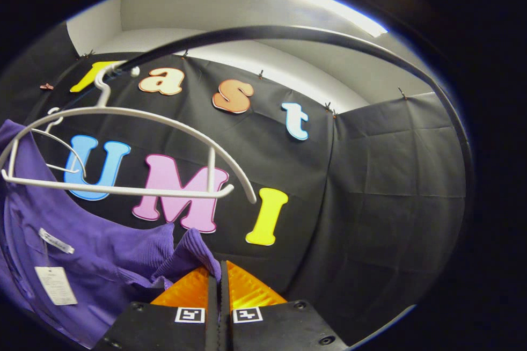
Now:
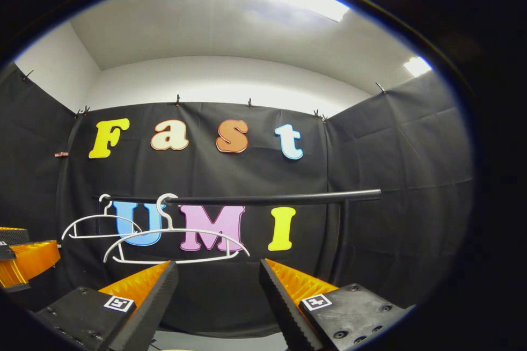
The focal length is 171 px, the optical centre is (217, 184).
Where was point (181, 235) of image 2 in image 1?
[137, 198]
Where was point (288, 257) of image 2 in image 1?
[266, 255]
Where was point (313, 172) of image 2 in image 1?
[314, 160]
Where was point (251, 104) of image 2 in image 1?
[262, 75]
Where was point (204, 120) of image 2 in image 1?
[206, 75]
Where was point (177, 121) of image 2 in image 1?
[177, 70]
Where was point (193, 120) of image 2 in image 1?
[194, 72]
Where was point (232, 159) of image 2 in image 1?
[226, 118]
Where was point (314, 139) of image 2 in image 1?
[321, 128]
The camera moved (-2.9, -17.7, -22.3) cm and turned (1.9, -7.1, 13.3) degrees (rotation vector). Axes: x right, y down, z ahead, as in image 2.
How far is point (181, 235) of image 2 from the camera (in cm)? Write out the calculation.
Same point in image 1: (137, 198)
Lens distortion: too large to triangulate
Depth by eye ≈ 87.6 cm
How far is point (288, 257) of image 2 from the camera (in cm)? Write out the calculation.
Same point in image 1: (266, 255)
Lens distortion: too large to triangulate
Depth by eye ≈ 89.1 cm
